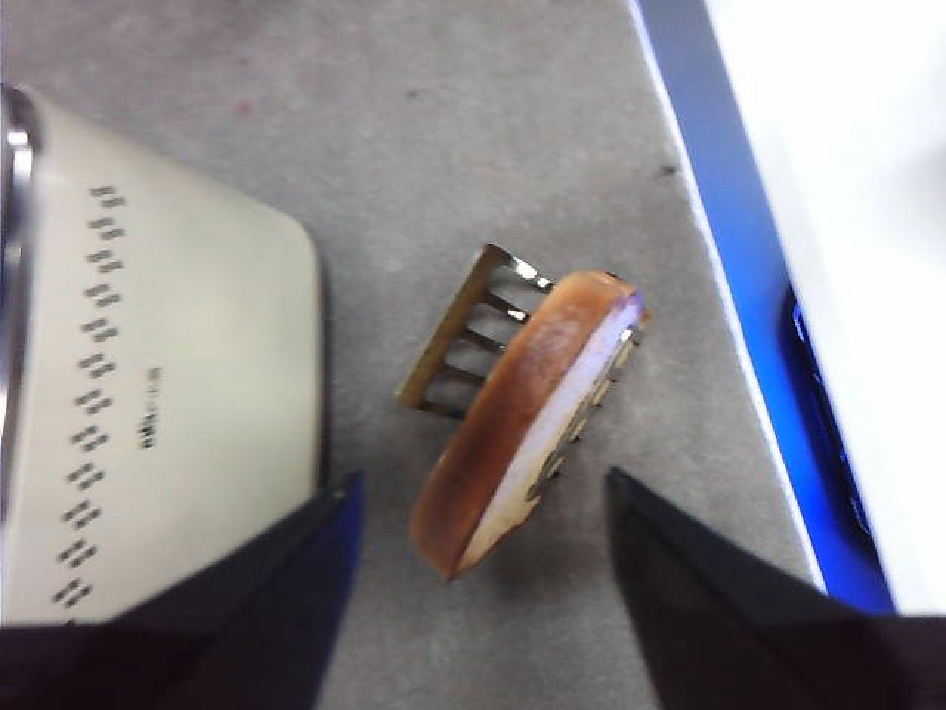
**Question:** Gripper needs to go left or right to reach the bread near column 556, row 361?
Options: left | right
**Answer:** right

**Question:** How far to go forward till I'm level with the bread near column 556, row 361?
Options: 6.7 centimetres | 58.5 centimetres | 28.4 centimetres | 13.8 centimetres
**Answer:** 6.7 centimetres

